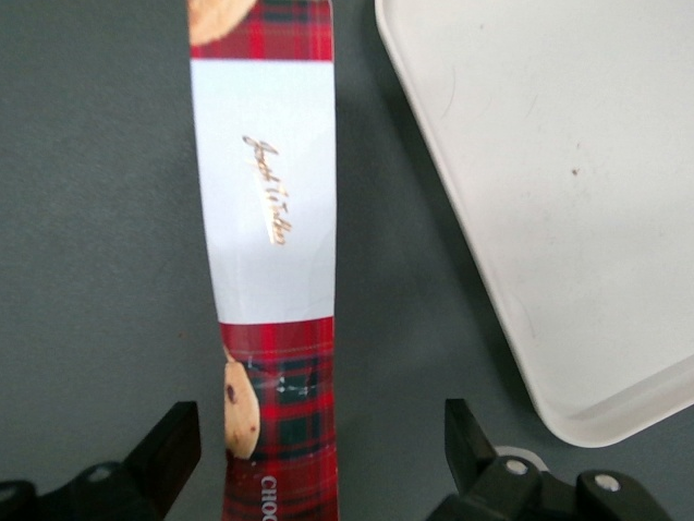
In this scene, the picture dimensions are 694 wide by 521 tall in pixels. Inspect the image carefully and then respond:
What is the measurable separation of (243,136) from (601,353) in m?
0.215

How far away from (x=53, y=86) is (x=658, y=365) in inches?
13.08

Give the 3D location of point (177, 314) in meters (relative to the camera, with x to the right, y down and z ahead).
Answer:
(-0.081, 0.026, 0.202)

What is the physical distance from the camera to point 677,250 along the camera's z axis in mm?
225

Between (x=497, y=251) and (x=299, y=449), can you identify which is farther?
(x=497, y=251)

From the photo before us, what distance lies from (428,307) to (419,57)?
4.80 inches

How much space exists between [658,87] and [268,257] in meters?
0.225

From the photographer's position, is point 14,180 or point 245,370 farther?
point 14,180

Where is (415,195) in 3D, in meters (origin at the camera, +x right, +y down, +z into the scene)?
(0.034, -0.032, 0.210)

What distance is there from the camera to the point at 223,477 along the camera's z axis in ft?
0.691

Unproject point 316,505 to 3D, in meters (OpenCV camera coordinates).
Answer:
(-0.009, 0.072, 0.123)

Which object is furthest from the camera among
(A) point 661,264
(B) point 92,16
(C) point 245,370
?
(A) point 661,264

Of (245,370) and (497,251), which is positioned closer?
(245,370)

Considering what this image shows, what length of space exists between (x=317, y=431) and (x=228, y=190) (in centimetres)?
7.4

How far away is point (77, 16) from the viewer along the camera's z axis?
0.188 m

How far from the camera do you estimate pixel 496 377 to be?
222 millimetres

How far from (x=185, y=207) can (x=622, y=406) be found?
9.78 inches

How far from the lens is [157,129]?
0.195 meters

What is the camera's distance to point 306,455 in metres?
0.121

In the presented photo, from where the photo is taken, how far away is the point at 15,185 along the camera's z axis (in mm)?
190

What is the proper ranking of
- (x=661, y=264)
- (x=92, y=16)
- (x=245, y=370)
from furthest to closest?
(x=661, y=264), (x=92, y=16), (x=245, y=370)

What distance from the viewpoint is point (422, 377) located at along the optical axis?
0.218 metres

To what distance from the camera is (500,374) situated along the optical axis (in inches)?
8.75
